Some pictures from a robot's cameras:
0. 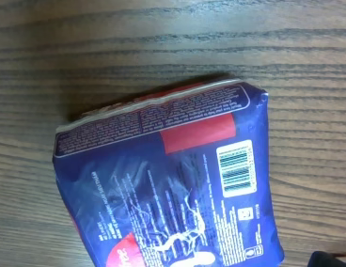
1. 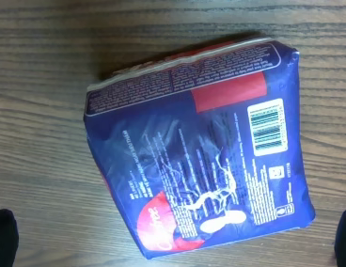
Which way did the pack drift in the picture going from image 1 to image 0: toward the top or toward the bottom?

toward the bottom

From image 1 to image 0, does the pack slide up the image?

no

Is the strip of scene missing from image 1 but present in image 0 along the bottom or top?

top

